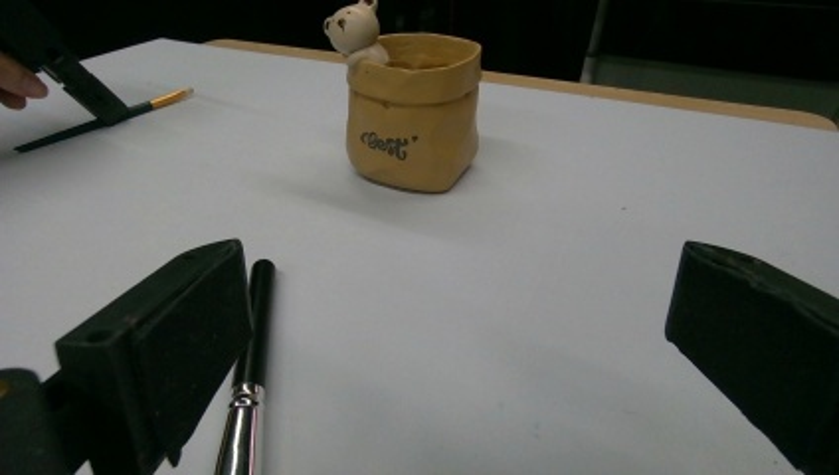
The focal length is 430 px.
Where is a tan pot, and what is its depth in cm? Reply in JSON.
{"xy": [414, 113], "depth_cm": 23.6}
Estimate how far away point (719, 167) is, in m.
0.292
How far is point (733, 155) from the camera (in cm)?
30.5
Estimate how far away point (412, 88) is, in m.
0.227
